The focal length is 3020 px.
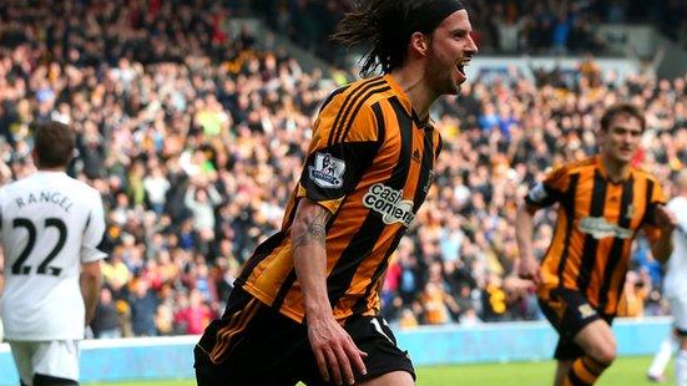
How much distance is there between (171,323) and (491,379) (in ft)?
17.7

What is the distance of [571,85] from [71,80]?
20837mm

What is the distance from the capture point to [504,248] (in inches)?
1870

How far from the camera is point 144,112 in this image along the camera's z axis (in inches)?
1787

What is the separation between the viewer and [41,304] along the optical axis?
54.2 ft

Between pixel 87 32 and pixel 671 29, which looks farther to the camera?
pixel 671 29

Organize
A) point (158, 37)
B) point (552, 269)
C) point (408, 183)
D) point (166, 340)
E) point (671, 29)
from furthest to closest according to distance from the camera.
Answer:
point (671, 29), point (158, 37), point (166, 340), point (552, 269), point (408, 183)

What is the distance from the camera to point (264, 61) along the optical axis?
2139 inches

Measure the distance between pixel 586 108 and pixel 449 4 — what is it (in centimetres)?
4675

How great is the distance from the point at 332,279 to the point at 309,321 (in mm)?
647

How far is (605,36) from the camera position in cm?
7199

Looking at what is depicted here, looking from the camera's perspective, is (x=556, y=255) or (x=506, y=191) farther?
(x=506, y=191)

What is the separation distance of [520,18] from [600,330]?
5094 cm

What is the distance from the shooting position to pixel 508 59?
2593 inches

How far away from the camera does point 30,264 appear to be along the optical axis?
54.6 ft

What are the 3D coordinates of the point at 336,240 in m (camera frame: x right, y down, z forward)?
(-0.03, 0.18, 11.06)

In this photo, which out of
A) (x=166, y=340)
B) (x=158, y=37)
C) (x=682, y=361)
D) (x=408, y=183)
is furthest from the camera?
(x=158, y=37)

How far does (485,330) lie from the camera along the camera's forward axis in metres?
42.2

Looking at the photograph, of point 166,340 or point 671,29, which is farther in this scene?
point 671,29

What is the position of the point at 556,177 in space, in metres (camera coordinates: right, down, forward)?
(1.43, -0.10, 20.22)

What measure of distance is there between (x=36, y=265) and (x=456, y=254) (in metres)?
29.6

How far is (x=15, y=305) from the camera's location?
16.6 metres

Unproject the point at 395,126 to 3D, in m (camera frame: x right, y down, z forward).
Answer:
(0.19, -0.24, 10.93)
